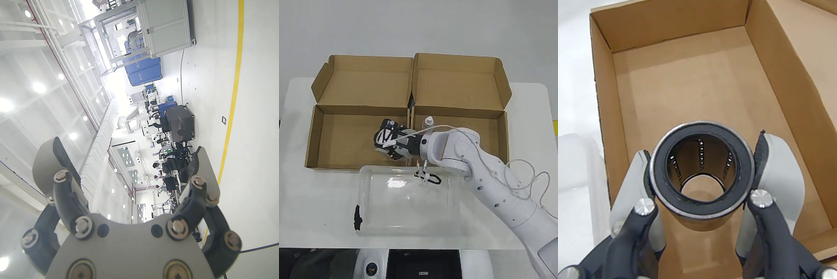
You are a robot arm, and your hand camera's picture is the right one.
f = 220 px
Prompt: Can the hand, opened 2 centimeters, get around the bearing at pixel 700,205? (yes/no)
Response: No

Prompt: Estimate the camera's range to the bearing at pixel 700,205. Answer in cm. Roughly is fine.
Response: Approx. 10 centimeters

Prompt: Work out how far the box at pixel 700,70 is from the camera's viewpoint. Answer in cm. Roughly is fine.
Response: Approx. 30 centimeters

